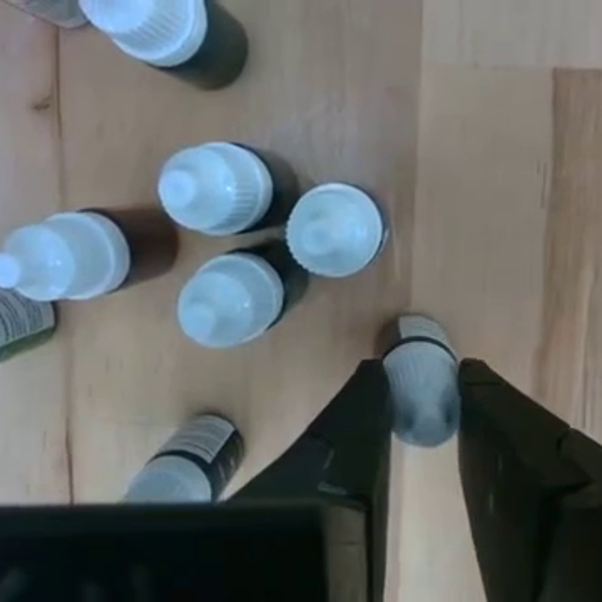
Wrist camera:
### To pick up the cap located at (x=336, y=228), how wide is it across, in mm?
17 mm

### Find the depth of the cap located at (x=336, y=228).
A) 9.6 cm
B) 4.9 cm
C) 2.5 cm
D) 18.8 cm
A)

